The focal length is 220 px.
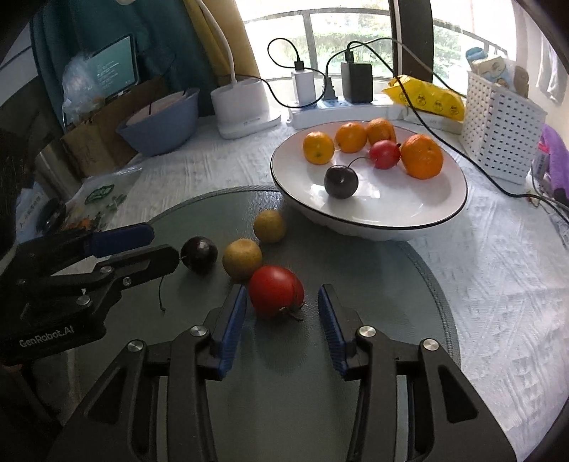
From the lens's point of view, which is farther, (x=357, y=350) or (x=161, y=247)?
(x=161, y=247)

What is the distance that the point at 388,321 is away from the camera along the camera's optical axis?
11.2cm

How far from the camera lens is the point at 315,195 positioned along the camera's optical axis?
18.2 centimetres

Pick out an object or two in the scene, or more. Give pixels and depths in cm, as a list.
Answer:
- red fruit (275, 295): 11.1 cm
- white plate (355, 227): 12.2 cm
- cherry (199, 254): 14.3 cm

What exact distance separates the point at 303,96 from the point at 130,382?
0.351 m

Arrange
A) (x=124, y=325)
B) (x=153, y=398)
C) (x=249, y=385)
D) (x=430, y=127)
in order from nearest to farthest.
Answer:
(x=153, y=398)
(x=249, y=385)
(x=124, y=325)
(x=430, y=127)

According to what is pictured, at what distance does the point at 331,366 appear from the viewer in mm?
102

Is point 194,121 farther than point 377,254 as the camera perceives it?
Yes

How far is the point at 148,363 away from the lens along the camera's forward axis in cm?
5.7

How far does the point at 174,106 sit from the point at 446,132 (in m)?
0.417

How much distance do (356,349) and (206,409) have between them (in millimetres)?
58

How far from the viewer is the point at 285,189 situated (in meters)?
0.151

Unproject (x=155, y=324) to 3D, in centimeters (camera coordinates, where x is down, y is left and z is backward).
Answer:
(6.8, 9.3, -13.3)

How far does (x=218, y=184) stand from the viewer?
235 mm

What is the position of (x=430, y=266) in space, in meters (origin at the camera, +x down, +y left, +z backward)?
(0.024, -0.106, -0.129)

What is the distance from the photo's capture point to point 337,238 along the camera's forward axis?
0.518ft

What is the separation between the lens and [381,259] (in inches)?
5.50

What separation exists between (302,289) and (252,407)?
76 millimetres
